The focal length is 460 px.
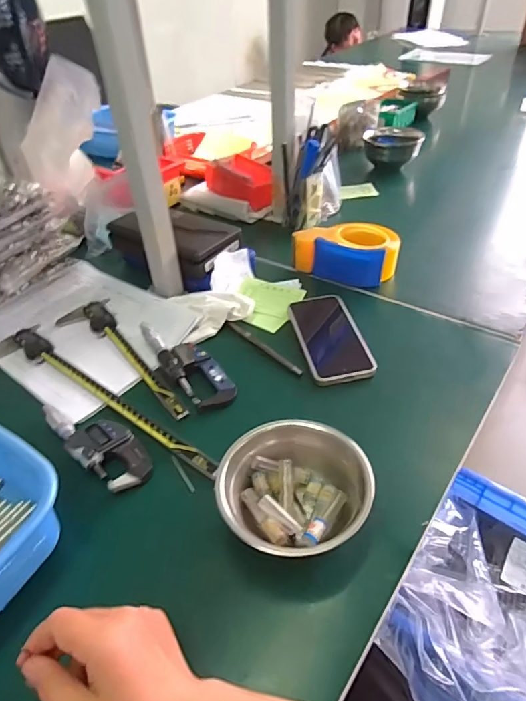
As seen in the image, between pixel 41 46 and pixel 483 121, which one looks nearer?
pixel 41 46

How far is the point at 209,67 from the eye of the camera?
1996 millimetres

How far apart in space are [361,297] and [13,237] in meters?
0.502

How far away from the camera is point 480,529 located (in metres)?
0.743

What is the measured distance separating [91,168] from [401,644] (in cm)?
88.5

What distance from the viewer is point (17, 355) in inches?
23.26

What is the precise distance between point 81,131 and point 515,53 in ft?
5.794

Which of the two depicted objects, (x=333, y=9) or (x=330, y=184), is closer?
(x=330, y=184)

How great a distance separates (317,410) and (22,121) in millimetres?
637

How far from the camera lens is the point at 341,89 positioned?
1.522m

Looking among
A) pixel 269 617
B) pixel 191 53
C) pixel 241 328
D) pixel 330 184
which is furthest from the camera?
pixel 191 53

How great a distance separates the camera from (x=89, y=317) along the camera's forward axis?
64.3cm

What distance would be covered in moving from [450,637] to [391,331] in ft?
1.356

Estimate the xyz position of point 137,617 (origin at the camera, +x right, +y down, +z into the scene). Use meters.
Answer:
(-0.084, 0.178, 0.295)

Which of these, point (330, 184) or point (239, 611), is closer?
point (239, 611)

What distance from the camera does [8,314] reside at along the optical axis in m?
0.670

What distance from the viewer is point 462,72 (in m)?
1.987

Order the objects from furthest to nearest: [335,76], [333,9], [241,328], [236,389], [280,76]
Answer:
[333,9] → [335,76] → [280,76] → [241,328] → [236,389]

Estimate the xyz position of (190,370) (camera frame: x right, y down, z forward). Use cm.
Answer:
(-8.8, 2.5, 54.6)

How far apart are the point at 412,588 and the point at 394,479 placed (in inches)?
11.54

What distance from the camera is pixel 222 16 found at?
1.918 metres

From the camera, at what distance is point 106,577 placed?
387 millimetres

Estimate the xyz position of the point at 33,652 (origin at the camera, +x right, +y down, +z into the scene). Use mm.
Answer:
(-146, 192, 279)
